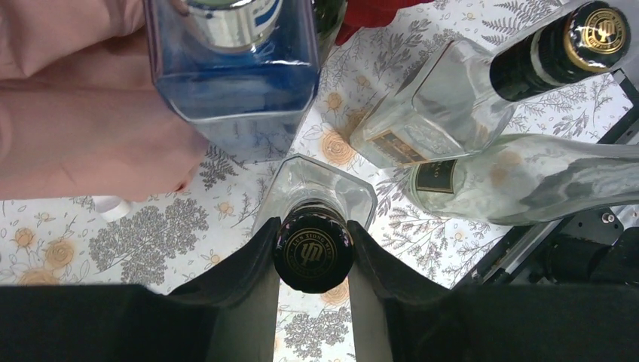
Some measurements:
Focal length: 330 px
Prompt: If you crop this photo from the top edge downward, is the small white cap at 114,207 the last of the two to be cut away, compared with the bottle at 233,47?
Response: yes

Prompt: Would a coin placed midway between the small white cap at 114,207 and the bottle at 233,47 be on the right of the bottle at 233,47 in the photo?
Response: no

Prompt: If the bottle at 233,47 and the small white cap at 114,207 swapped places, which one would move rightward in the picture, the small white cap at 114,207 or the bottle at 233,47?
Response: the small white cap

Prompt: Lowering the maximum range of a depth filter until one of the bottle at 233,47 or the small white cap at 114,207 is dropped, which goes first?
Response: the small white cap

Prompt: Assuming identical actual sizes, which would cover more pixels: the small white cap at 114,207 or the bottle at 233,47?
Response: the bottle

